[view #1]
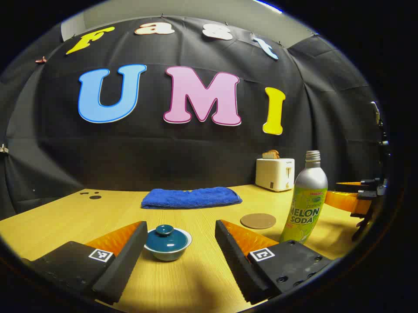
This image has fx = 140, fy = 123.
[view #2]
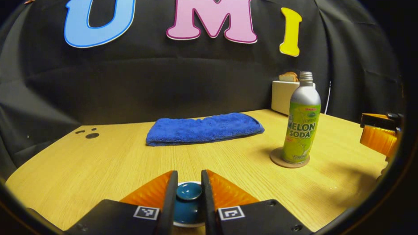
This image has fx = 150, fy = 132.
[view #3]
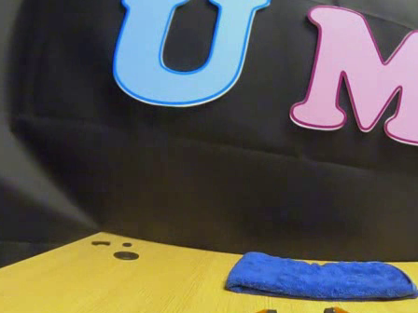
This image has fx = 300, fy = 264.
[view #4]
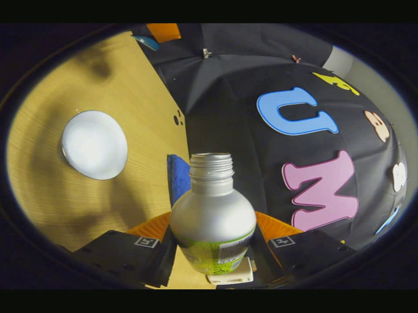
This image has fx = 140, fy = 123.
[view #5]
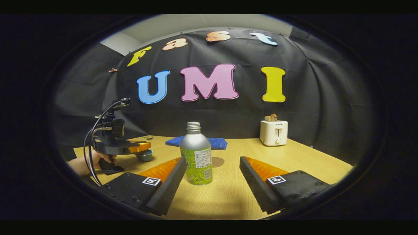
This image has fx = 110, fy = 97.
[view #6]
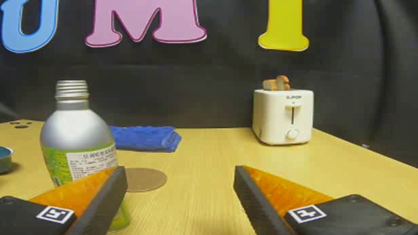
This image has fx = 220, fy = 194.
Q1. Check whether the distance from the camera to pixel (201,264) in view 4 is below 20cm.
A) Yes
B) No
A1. A)

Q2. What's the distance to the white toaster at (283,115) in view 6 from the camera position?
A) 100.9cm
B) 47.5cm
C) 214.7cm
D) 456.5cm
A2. B)

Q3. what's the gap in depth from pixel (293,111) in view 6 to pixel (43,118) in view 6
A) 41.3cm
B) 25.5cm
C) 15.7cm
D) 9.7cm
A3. C)

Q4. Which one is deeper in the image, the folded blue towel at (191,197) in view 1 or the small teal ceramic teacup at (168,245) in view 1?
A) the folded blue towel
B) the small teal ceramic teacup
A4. A)

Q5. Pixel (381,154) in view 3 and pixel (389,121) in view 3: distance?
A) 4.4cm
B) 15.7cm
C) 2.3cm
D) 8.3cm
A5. D)

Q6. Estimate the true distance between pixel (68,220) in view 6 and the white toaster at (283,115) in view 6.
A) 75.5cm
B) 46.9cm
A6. B)

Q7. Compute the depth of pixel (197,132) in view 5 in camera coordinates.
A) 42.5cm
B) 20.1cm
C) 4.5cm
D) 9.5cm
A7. B)

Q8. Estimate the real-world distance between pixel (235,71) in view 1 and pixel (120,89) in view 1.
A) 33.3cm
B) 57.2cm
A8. B)

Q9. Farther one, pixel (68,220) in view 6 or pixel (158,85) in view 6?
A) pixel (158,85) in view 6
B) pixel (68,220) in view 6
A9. A)

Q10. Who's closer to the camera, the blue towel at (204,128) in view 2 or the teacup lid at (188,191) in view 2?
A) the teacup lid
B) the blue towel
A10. A)

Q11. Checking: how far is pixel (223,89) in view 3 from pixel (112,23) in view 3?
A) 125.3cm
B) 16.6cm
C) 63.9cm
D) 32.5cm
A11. D)

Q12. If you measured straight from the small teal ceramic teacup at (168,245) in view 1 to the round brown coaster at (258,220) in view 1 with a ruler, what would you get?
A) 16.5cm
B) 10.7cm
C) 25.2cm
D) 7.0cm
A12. C)

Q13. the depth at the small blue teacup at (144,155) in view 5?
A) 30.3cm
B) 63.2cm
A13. A)

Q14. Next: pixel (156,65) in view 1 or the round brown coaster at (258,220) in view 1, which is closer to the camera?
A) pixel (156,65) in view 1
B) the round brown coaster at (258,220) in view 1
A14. B)

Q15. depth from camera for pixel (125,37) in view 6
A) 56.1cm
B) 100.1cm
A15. A)

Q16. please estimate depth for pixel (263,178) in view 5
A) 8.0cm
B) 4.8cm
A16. A)

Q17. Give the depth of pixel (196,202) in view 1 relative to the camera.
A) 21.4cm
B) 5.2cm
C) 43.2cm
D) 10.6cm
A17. C)

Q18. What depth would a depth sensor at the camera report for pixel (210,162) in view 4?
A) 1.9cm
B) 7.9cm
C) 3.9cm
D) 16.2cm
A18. B)

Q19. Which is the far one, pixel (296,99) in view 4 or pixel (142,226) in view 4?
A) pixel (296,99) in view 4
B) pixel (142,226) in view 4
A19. A)

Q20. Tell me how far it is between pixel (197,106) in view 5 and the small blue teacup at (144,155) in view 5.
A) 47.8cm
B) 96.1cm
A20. A)

